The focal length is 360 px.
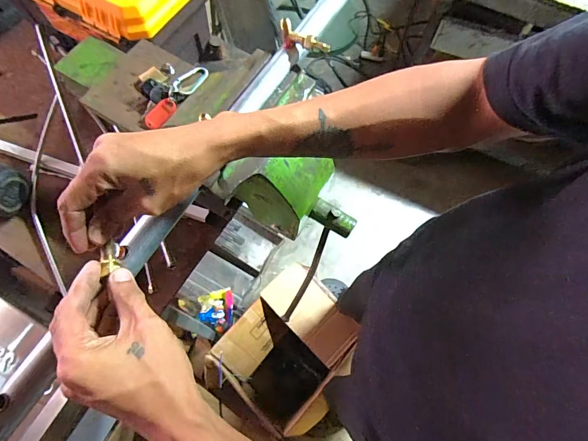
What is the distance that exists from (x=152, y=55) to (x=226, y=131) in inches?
12.57

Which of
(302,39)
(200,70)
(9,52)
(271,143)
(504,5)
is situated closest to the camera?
(271,143)

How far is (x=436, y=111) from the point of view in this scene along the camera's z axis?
29.7 cm

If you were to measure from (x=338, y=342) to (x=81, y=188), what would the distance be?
2.838ft

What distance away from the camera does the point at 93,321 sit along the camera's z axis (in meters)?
0.301

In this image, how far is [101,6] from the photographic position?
522 millimetres

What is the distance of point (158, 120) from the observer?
0.476 m

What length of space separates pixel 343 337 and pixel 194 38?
82.2cm

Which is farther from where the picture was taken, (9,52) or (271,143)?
(9,52)

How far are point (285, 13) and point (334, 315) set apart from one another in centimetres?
144.9

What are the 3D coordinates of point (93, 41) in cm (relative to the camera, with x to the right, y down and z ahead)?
(-30.6, -27.3, 54.3)

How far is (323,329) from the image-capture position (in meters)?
1.007

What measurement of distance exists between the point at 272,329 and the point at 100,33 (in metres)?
0.831

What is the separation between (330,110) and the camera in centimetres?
29.9

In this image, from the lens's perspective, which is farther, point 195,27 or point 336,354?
point 336,354

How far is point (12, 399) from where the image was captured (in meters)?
0.311

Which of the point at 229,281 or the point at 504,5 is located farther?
the point at 229,281

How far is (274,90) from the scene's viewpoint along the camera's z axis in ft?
1.399

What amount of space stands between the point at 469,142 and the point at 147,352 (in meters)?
0.320

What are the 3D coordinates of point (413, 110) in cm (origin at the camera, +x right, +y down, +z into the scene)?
(9.9, -9.2, 29.7)

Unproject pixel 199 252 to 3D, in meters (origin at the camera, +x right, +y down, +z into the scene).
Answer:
(-0.160, 0.054, 0.602)

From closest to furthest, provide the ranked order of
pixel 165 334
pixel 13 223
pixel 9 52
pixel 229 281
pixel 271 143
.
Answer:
pixel 165 334 → pixel 271 143 → pixel 13 223 → pixel 9 52 → pixel 229 281

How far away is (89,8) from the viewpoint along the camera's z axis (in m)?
0.537
